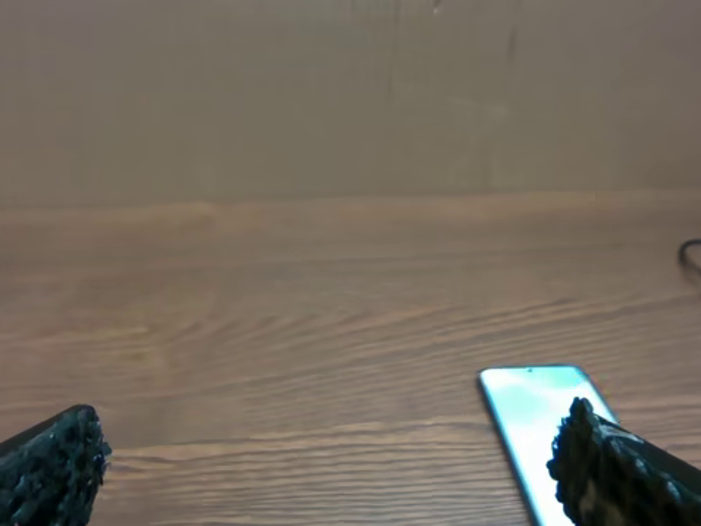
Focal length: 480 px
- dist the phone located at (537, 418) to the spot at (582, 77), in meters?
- 0.48 meters.
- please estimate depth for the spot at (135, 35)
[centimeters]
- 51 centimeters.
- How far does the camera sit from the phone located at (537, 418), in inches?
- 12 inches.
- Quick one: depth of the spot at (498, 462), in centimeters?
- 29 centimeters.
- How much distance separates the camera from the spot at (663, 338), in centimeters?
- 39 centimeters.
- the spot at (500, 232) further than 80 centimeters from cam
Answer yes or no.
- No.
